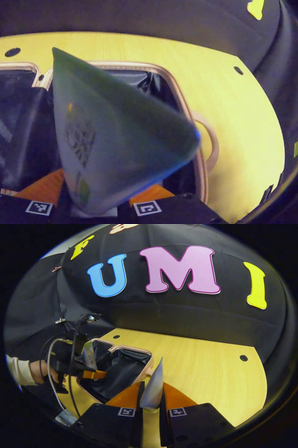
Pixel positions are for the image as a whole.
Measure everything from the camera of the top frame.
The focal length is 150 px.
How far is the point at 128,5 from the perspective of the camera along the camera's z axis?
322 mm

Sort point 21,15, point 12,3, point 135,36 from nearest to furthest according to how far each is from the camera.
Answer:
point 12,3 → point 21,15 → point 135,36

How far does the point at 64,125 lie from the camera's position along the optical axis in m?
0.073

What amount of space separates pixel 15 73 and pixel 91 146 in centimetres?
27.8

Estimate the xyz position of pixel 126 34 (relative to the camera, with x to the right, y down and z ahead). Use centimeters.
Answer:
(-5.8, -30.6, 46.1)

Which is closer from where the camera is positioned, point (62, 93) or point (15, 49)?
point (62, 93)

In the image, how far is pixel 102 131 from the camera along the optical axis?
0.196 ft

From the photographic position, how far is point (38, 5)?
0.225m

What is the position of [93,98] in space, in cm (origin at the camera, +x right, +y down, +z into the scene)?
(-2.3, -0.6, 5.9)

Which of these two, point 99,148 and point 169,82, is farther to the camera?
point 169,82

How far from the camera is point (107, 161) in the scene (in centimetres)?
6.2

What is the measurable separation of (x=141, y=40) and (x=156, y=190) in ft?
1.640

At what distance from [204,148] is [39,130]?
0.316m

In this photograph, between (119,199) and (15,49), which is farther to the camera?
(15,49)

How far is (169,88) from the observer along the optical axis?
10.55 inches

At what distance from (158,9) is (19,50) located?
45.6 centimetres

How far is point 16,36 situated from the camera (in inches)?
12.31

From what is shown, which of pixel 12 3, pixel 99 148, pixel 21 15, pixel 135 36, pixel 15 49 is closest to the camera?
pixel 99 148

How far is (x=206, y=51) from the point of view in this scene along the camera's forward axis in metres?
0.567

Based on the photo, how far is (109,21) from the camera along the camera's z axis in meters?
0.367

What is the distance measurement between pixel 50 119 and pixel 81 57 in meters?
0.242

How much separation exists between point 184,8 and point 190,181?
0.493m

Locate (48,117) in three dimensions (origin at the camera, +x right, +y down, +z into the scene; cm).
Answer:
(-14.7, 1.3, 18.6)
